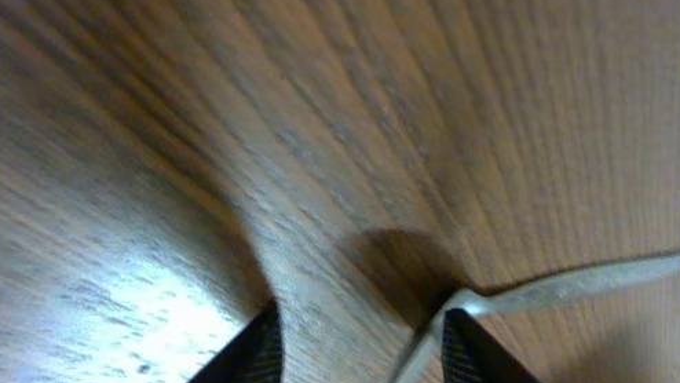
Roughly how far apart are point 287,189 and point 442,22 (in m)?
0.039

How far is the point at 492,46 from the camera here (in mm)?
75

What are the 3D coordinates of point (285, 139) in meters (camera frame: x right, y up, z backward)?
(-0.009, 0.009, -0.074)

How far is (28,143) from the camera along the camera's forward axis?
0.063 meters

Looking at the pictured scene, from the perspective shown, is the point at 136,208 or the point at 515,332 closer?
the point at 136,208

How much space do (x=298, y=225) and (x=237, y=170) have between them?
17mm

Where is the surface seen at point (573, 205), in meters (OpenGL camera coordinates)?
(0.059, -0.004, -0.110)

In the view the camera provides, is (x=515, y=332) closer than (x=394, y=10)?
No

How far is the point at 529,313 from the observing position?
0.449ft

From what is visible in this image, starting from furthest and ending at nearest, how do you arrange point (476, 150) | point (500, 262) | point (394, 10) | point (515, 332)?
point (515, 332) > point (500, 262) > point (476, 150) > point (394, 10)

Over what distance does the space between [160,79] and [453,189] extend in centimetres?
6.0

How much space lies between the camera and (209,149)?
7.1cm

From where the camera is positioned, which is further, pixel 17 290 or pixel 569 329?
pixel 569 329

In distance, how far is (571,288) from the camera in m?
0.135

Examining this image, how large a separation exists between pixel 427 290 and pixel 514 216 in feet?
0.091

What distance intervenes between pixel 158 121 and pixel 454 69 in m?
0.049

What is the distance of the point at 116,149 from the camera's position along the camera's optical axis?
67 millimetres

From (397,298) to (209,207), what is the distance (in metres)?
0.054

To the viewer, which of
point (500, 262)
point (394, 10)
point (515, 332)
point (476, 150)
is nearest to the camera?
point (394, 10)

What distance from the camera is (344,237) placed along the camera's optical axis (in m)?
0.092

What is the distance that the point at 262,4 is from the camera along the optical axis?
6.1 cm

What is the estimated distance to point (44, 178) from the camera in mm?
66

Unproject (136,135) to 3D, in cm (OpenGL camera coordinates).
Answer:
(-2.9, 0.8, -6.6)
